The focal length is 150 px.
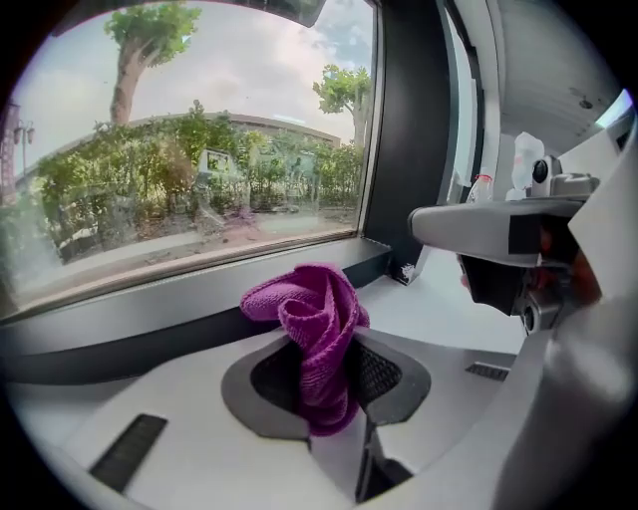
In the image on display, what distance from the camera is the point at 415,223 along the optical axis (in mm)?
87

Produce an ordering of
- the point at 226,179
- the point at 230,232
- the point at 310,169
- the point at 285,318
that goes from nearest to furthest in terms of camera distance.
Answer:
the point at 285,318
the point at 226,179
the point at 230,232
the point at 310,169

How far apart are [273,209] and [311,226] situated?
70mm

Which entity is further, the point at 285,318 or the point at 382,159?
the point at 382,159

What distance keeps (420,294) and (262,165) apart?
0.997 ft

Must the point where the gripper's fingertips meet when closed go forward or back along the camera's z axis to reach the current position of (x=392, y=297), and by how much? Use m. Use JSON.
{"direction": "forward", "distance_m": 0.103}

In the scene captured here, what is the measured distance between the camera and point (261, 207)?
182 mm

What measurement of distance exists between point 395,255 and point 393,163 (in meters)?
0.151

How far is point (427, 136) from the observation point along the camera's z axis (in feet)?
0.494

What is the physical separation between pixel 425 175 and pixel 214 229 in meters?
0.285

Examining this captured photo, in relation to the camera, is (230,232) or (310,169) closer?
(230,232)

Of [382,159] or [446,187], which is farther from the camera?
[382,159]

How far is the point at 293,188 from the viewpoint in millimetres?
197

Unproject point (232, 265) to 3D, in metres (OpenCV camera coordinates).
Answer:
(-0.102, 0.013, 0.161)

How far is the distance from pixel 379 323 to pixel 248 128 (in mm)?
280

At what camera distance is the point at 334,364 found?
0.237 ft

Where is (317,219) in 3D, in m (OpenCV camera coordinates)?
(-0.004, -0.057, 0.242)

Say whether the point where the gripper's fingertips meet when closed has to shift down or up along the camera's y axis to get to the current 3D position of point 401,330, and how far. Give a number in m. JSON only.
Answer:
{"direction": "down", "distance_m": 0.041}

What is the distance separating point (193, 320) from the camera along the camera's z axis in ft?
0.297

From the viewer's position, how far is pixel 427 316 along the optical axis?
181mm

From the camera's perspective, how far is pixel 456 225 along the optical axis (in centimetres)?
6.5

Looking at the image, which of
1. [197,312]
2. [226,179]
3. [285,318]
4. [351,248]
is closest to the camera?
[285,318]

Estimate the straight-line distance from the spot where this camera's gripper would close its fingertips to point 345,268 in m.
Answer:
0.082

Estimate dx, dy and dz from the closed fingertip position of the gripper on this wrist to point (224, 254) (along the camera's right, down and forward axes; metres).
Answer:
(-0.126, -0.053, 0.059)

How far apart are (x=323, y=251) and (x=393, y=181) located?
15.9 centimetres

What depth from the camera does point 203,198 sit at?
5.40 inches

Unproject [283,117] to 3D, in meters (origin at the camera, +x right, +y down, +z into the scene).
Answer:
(-0.046, -0.172, 0.147)
